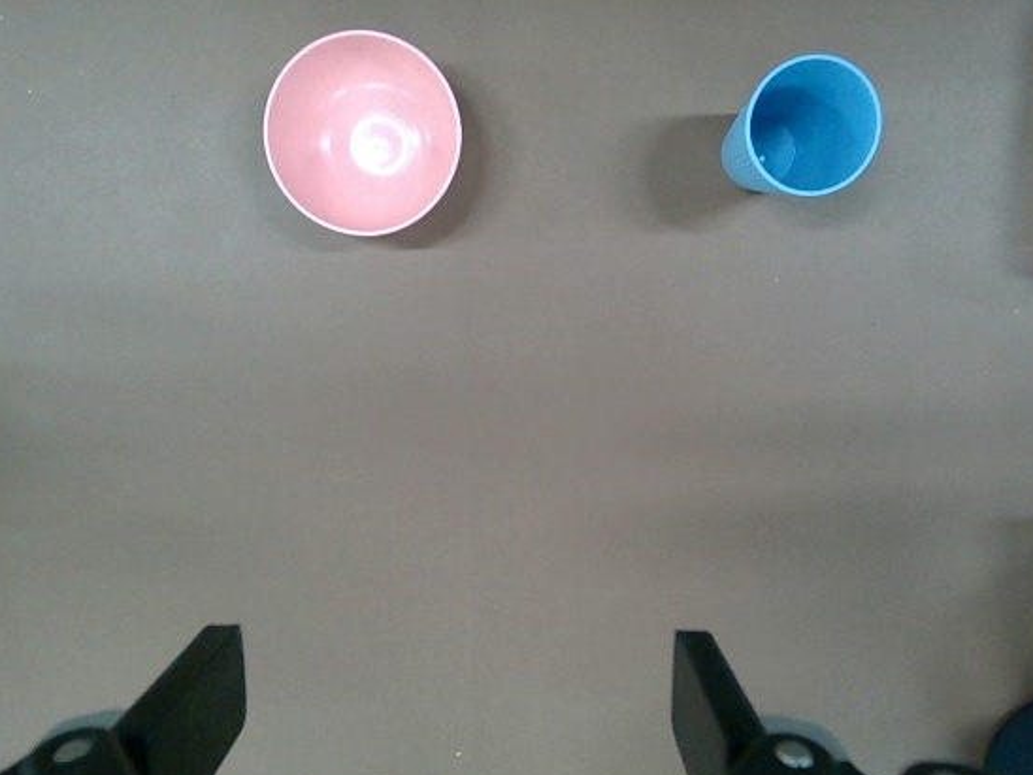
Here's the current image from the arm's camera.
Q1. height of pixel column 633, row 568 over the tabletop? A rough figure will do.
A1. Roughly 0 centimetres

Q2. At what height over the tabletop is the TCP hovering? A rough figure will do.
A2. Roughly 41 centimetres

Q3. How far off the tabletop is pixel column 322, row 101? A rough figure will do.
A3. Roughly 2 centimetres

